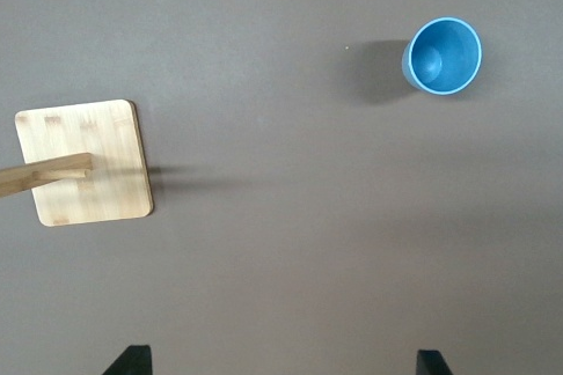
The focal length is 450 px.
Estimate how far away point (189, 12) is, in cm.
57.2
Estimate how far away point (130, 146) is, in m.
0.60
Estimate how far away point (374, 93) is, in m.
0.59
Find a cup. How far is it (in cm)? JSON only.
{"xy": [441, 60], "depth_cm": 57.5}
